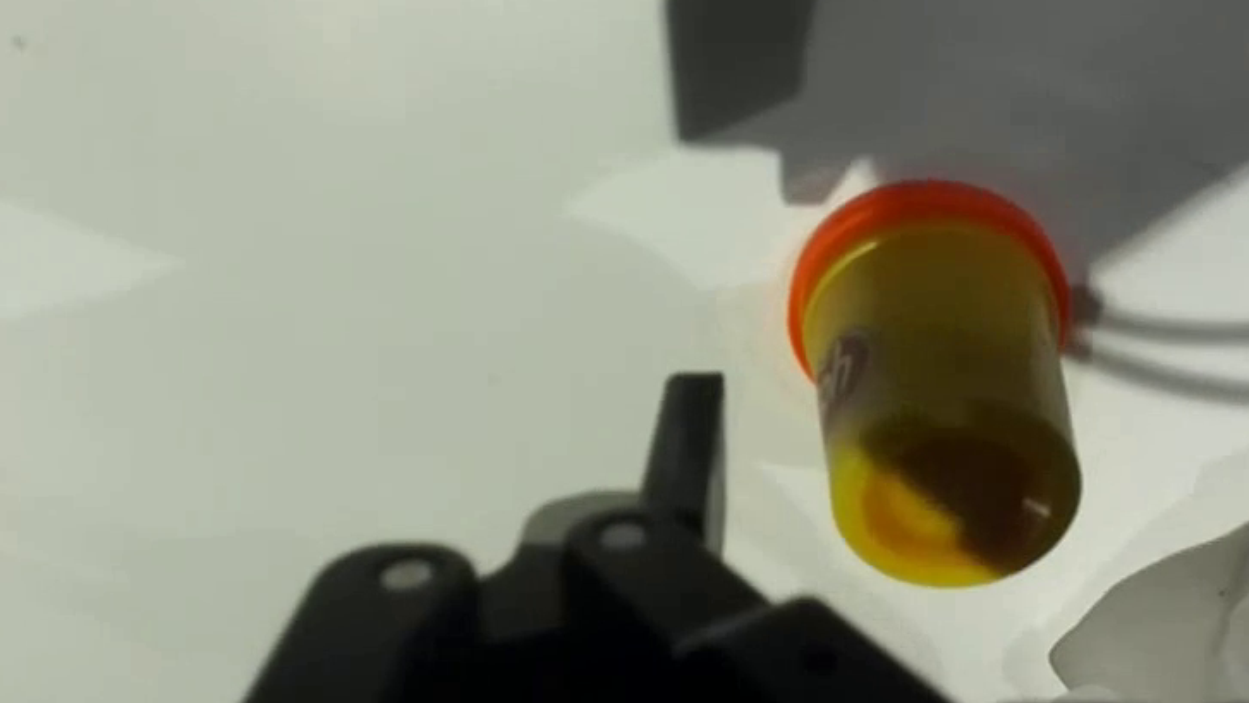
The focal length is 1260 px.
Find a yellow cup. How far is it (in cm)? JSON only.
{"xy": [945, 368], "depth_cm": 18.1}
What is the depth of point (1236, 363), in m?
0.244
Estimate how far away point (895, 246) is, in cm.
20.9
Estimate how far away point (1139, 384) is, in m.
0.247
